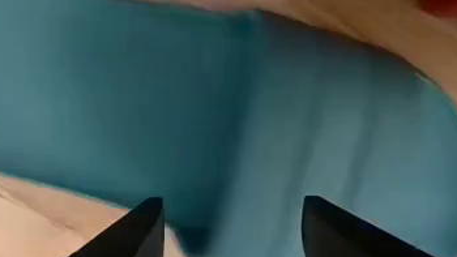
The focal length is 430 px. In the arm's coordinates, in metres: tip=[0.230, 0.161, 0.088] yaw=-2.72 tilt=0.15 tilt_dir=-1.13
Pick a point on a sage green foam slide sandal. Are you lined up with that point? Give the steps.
Sage green foam slide sandal: at (191, 129)
Going straight down, the gripper lands at: (221, 140)
Error right in the image ≈ -0.015 m
Error up in the image ≈ 0.004 m
Image right, in the arm's axes = (cos(yaw), sin(yaw)) = (cos(-2.72), sin(-2.72)) = (-0.912, -0.409)
Image up, in the arm's axes = (-sin(yaw), cos(yaw)) = (0.409, -0.912)
Move = error right × image right + error up × image up = -0.015 × (-0.912, -0.409) + 0.004 × (0.409, -0.912) = (0.015, 0.002) m
New position = tip + move = (0.230, 0.161) + (0.015, 0.002) = (0.245, 0.163) m
Distance to move = √(0.015² + 0.002²) = 0.015 m
Lined up (within 0.02 m)? 0.015 < 0.02, so yes
